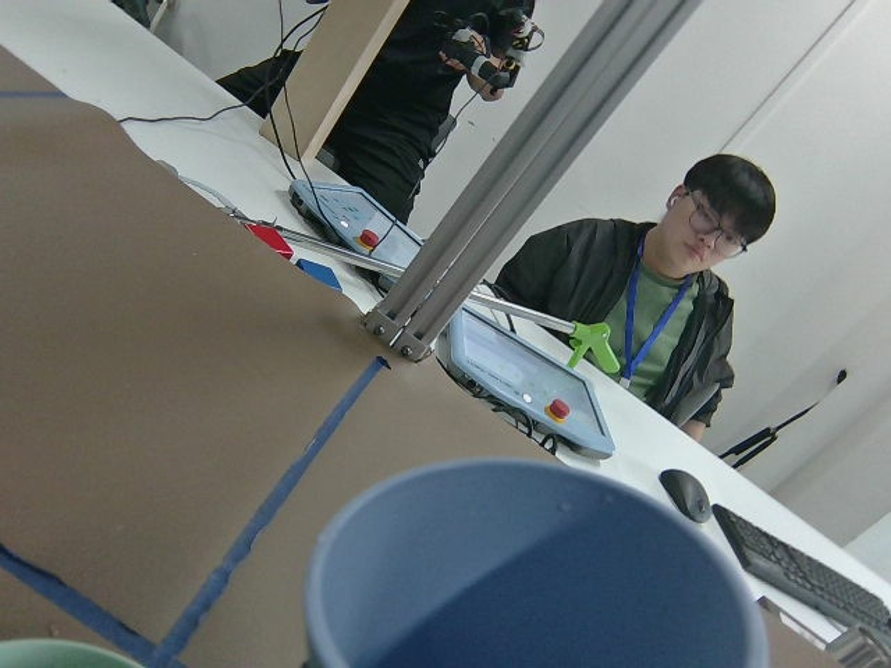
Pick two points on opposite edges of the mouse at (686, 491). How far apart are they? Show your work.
Actual size ≈ 9.0 cm
Endpoints: (672, 470), (705, 519)
Size in the image = √((705 - 672)² + (519 - 470)²) = 59 px
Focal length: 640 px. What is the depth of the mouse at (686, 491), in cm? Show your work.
Depth = focal length × actual size / size in the image = 640 × 9.0 / 59 = 97.6 cm
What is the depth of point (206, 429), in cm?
39.6
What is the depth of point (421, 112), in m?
1.582
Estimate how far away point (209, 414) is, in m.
0.407
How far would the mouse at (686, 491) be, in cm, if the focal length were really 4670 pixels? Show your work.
Depth = focal length × actual size / size in the image = 4670 × 9.0 / 59 = 712.4 cm
